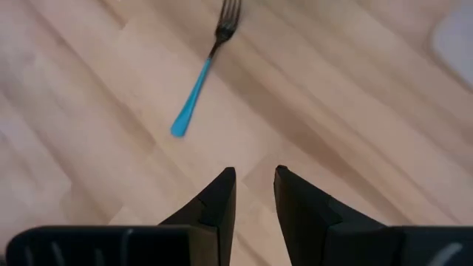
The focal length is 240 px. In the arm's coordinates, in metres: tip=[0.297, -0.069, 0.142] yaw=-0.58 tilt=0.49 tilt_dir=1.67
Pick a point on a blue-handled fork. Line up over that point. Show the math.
Blue-handled fork: at (229, 18)
Where the gripper would land: (289, 153)
Error right in the image ≈ -0.065 m
Error up in the image ≈ 0.146 m
Image right, in the arm's axes = (cos(yaw), sin(yaw)) = (cos(-0.58), sin(-0.58)) = (0.836, -0.548)
Image up, in the arm's axes = (-sin(yaw), cos(yaw)) = (0.548, 0.836)
Move = error right × image right + error up × image up = -0.065 × (0.836, -0.548) + 0.146 × (0.548, 0.836) = (0.026, 0.158) m
Target = tip + move = (0.297, -0.069) + (0.026, 0.158) = (0.323, 0.089) m
Length of the move = √(0.026² + 0.158²) = 0.160 m
Lined up already (within 0.02 m)? 0.160 ≥ 0.02, so no
